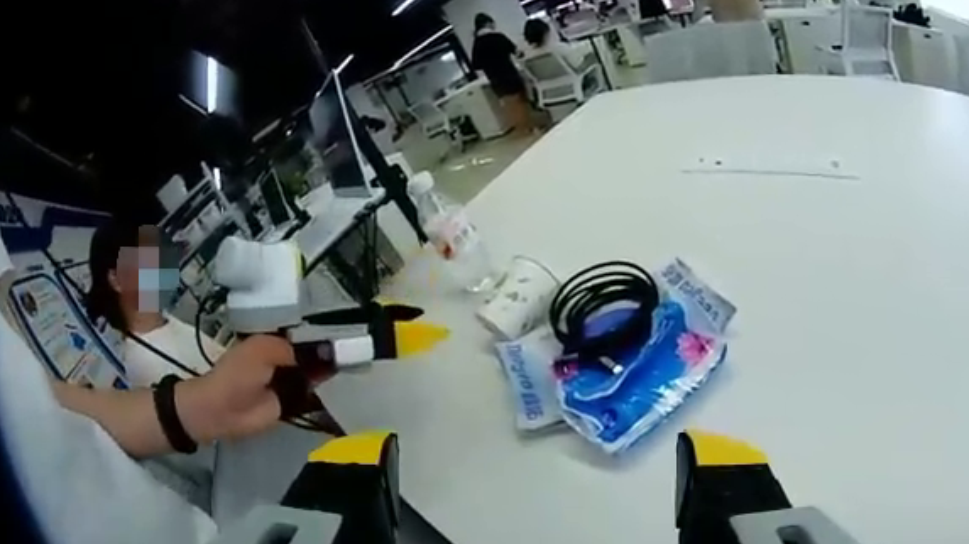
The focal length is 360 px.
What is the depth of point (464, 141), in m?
4.556
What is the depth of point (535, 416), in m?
0.289
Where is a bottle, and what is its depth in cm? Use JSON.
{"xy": [455, 240], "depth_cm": 43.7}
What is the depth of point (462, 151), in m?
4.462
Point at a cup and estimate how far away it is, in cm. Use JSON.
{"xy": [520, 299], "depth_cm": 36.1}
